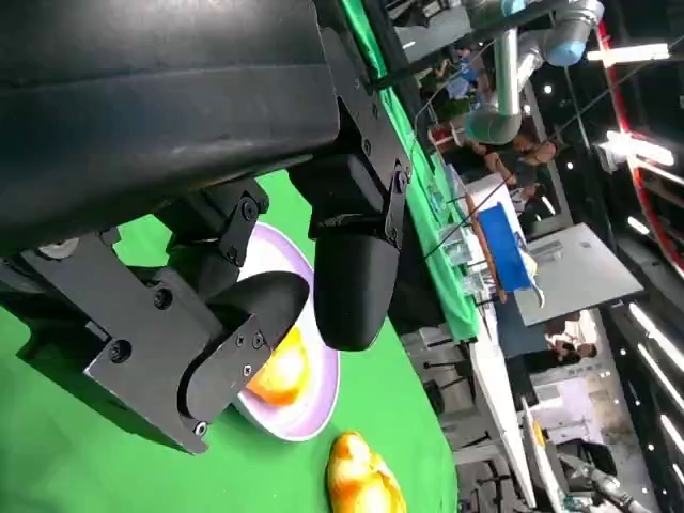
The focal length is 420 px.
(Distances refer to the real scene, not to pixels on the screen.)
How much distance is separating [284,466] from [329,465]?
0.230ft

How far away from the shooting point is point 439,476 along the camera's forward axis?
68.5 centimetres

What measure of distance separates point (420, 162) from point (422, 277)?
377 millimetres

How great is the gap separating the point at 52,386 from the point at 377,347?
477mm

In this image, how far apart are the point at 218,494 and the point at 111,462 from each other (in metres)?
0.083

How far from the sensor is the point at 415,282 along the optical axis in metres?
1.159

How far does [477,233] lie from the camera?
1.181 meters

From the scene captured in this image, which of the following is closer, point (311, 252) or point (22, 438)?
point (22, 438)

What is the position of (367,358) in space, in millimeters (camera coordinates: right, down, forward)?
(27, 140, 586)

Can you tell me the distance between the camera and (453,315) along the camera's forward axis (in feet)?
3.740

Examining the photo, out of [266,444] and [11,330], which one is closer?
[11,330]

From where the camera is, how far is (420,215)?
3.684 ft

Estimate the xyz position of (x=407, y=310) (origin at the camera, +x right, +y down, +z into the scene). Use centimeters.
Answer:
(16.8, 14.7, 118.5)

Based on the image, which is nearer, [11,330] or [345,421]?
[11,330]

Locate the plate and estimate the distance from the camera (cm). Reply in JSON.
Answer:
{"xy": [309, 410], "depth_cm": 39.1}

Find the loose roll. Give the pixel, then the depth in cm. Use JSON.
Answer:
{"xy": [361, 477], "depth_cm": 39.0}

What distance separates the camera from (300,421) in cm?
37.2

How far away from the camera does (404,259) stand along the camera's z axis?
1.154 metres

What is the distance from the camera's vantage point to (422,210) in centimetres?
112.0
